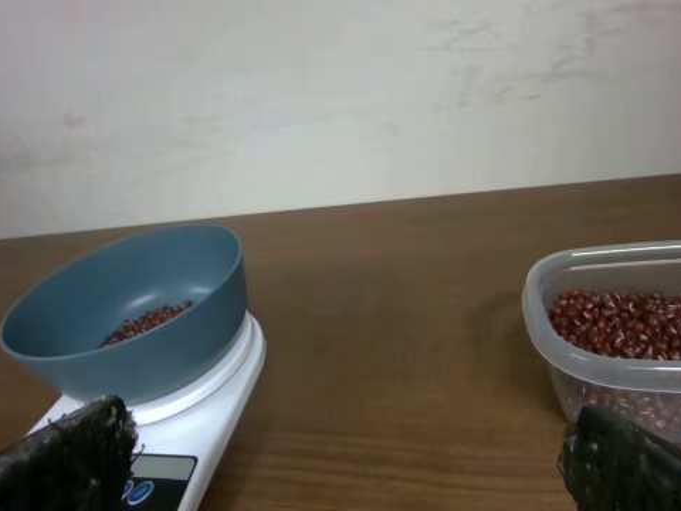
What distance is the spot at <532, 41> from the camera at (inches)? Tell me briefly.
Roughly 19.6 in from the viewpoint.

Tell me the distance from the viewpoint to the pale wall near <359, 100>. I need it in inches. Answer in a sentence.
Its depth is about 22.4 in.

From this vantage point, how far off is the tub near <671, 383> (inches)? Tell me briefly.
Estimated at 8.2 in.

what is distance of the spot at <29, 263> to the camera
I need it in inches. Answer in a sentence.
That's 26.8 in.

Distance, the tub near <671, 383> to the pale wall near <359, 100> (inches)? Tell me briefly.
About 18.1 in.

Give me the depth of the spot at <400, 460>. I need it in inches. Tell me briefly.
11.0 in or so.

